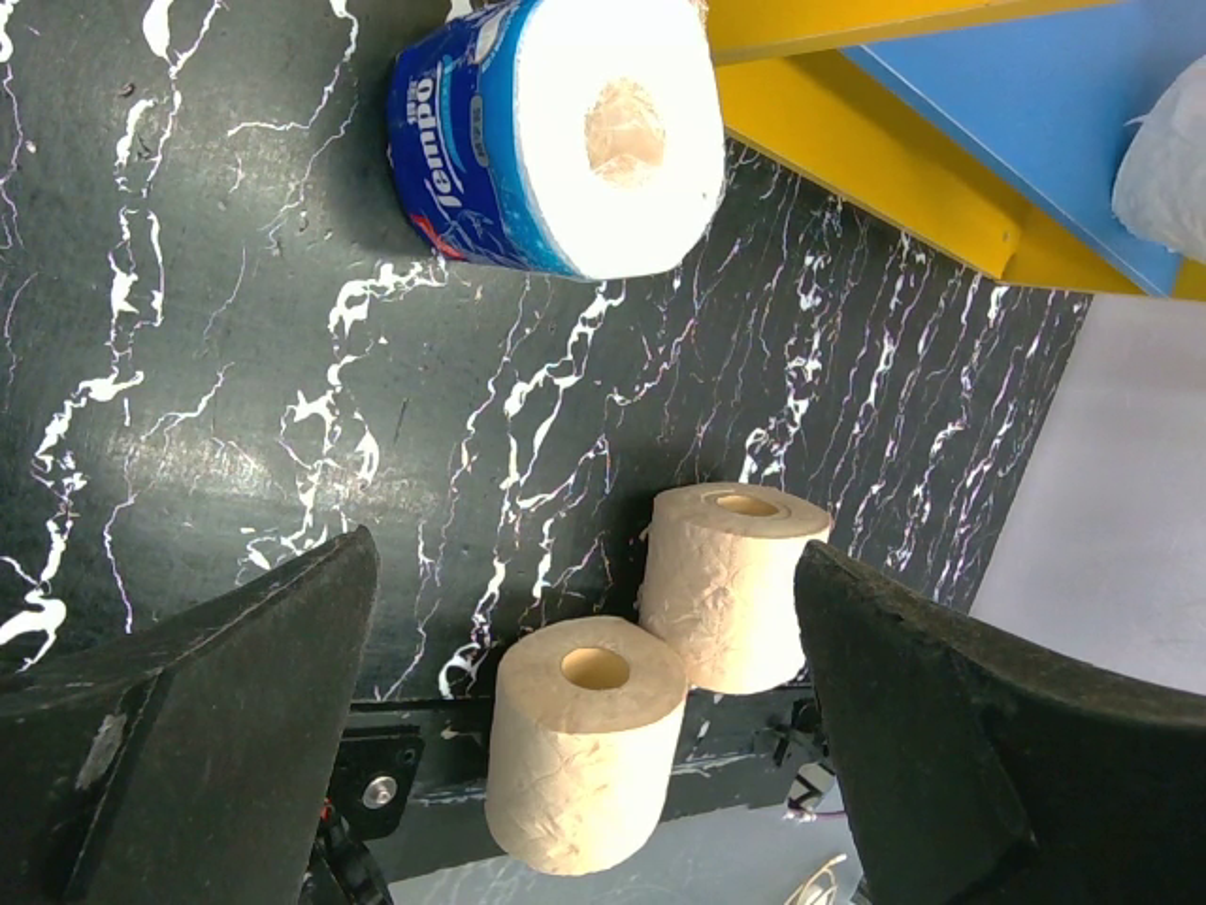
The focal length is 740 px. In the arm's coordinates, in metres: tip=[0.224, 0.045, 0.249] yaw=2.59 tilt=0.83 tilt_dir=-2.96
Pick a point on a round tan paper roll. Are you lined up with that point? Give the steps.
Round tan paper roll: at (592, 692)
Spot straight below the gripper: (250, 356)
Offset right in the image ≈ 0.134 m
Offset up in the image ≈ -0.196 m
Image right, in the arm's axes = (cos(yaw), sin(yaw)) = (cos(2.59), sin(2.59)) = (-0.852, 0.524)
Image up, in the arm's axes = (-sin(yaw), cos(yaw)) = (-0.524, -0.852)
Move = offset right × image right + offset up × image up = 0.134 × (-0.852, 0.524) + (-0.196) × (-0.524, -0.852) = (-0.011, 0.237) m
Goal = tip + move = (0.224, 0.045) + (-0.011, 0.237) = (0.213, 0.282) m
Length of the move = √((-0.011)² + 0.237²) = 0.237 m
Lined up (within 0.02 m)? 0.237 ≥ 0.02, so no
